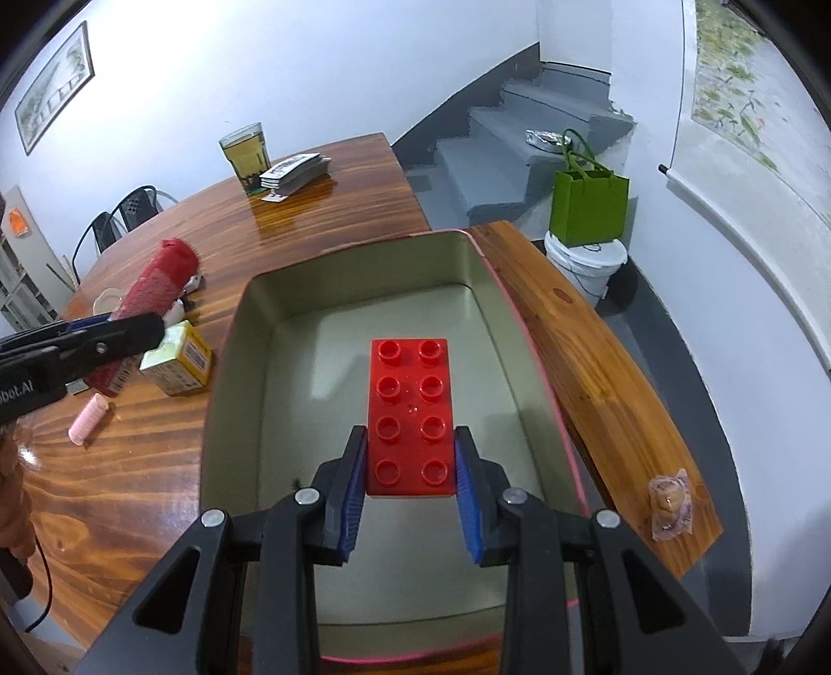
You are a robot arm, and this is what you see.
Can you tell how far the pink-rimmed box is from the camera? Roughly is fine. Spell it out.

Nineteen centimetres

What distance separates the can at (156, 288) from the pink-rimmed box at (233, 363)? Roughly is fine. Spell it out.

Eight centimetres

I'd like the distance from the camera to the red eight-stud brick. Roughly is fine. Spell it out.

Eleven centimetres

Quick check: the red eight-stud brick wider than 2 centimetres? Yes or no?

Yes

For the green bag and the can, whose distance to the camera is larger?

The green bag

